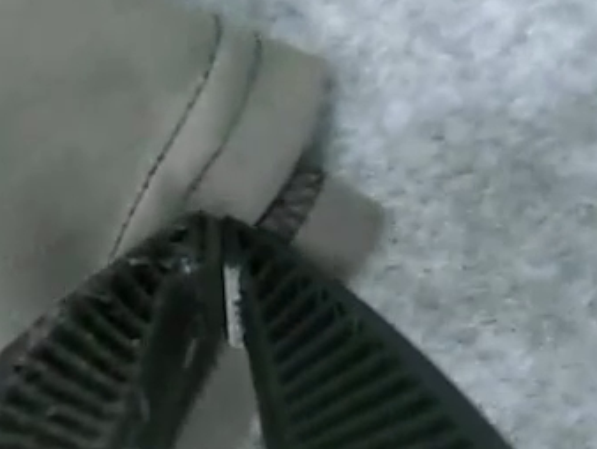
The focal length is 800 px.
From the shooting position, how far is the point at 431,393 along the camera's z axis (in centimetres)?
9.5

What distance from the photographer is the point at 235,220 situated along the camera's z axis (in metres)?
0.124

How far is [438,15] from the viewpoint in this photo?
114 millimetres

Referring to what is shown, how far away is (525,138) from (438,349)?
0.042m

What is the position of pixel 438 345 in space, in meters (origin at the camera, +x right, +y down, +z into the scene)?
(0.024, 0.021, 0.145)

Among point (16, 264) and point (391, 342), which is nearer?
point (391, 342)

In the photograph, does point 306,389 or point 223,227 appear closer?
point 306,389

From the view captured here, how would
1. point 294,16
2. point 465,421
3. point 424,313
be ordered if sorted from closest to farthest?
1. point 465,421
2. point 294,16
3. point 424,313

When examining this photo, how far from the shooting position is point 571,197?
0.425 feet

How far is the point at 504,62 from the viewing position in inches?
4.65

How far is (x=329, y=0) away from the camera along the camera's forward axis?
0.371 ft

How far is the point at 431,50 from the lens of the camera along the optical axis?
11.7cm

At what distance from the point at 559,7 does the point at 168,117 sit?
57 millimetres

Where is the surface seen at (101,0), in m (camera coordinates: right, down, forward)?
(-0.027, -0.031, 0.106)

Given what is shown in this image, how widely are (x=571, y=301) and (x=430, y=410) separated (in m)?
0.057

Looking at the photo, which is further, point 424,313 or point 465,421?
point 424,313

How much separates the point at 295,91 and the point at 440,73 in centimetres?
2.2

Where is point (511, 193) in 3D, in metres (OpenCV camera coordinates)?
(0.033, -0.005, 0.129)

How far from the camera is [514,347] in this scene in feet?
0.476

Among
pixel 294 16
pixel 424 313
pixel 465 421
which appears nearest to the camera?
pixel 465 421

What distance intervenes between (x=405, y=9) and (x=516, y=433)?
0.084 m

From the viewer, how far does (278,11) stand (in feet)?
0.373
